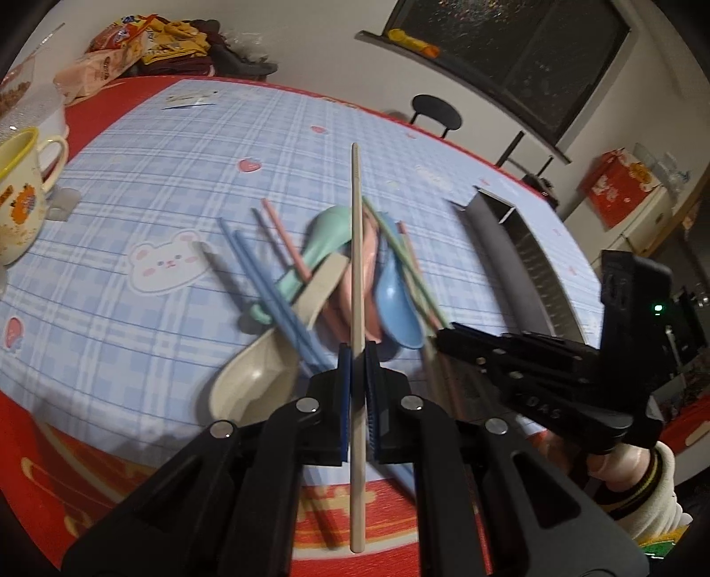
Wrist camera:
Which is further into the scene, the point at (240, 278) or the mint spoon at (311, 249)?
the mint spoon at (311, 249)
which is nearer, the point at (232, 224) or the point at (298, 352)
the point at (298, 352)
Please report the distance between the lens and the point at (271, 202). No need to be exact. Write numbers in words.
twenty-three centimetres
